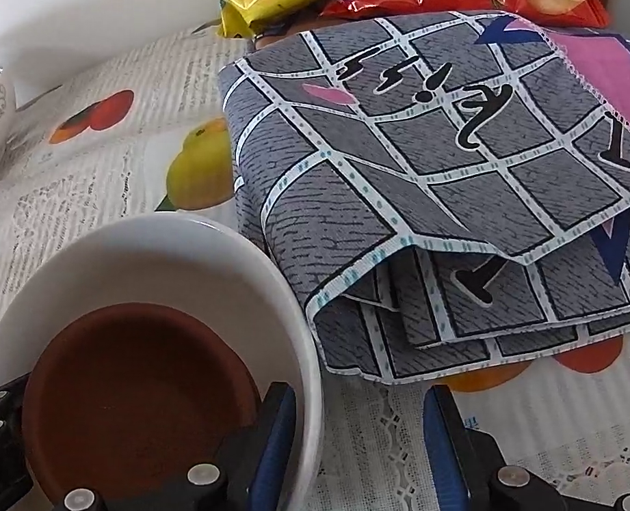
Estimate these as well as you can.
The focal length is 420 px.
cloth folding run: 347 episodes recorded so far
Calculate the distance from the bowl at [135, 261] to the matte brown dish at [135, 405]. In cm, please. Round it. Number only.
5
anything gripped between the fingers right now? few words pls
nothing, fingers are open
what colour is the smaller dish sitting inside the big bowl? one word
brown
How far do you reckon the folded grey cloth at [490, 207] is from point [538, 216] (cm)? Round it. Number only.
2
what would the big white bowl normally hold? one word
food
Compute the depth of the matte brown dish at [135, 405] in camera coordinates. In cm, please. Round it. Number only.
12
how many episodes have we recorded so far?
We've recorded 347 episodes so far.
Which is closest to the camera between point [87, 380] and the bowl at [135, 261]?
point [87, 380]
